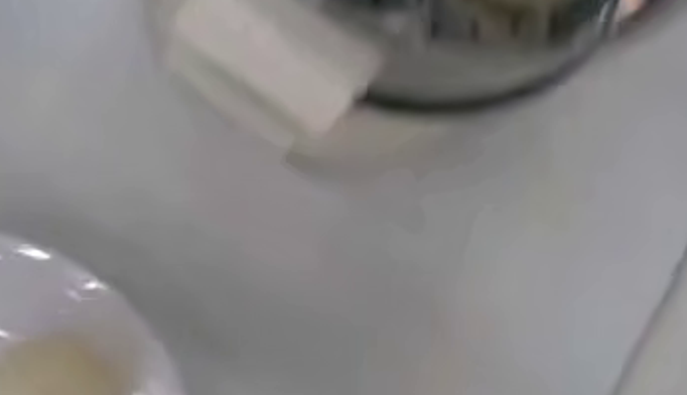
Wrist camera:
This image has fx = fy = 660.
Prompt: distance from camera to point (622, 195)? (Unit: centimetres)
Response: It's roughly 58.2 centimetres from the lens.

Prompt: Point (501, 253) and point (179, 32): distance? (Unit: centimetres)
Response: Close to 34.2 centimetres.

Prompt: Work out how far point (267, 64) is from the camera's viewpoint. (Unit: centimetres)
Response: Roughly 28.0 centimetres from the viewpoint.

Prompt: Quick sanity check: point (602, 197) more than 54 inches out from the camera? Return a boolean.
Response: False

